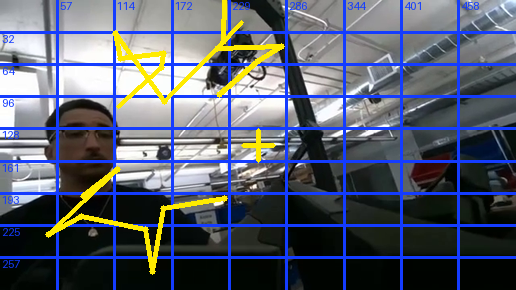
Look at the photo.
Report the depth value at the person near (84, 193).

around 0.70 m

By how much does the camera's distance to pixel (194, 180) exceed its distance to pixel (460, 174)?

around 5.02 m

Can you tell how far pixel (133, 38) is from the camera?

around 2.73 m

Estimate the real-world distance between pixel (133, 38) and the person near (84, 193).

around 2.54 m

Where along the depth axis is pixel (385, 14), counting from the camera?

around 2.99 m

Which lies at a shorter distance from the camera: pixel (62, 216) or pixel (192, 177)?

pixel (62, 216)

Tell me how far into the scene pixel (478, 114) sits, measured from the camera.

around 4.28 m

